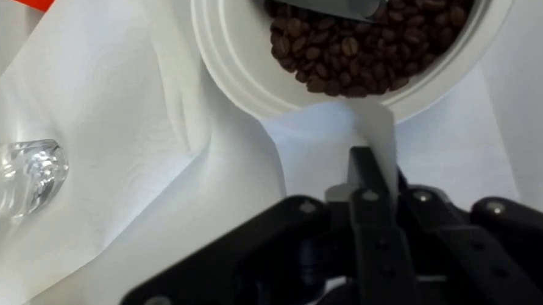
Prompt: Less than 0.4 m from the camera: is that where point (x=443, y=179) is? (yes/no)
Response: yes

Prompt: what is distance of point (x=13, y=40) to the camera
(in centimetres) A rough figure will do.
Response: 40

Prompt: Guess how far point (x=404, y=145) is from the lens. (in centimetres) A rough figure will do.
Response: 23

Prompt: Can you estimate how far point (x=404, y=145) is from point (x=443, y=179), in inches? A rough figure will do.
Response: 1

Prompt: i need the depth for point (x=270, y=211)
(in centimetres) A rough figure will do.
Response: 12

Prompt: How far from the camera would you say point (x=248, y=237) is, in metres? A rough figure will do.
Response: 0.11

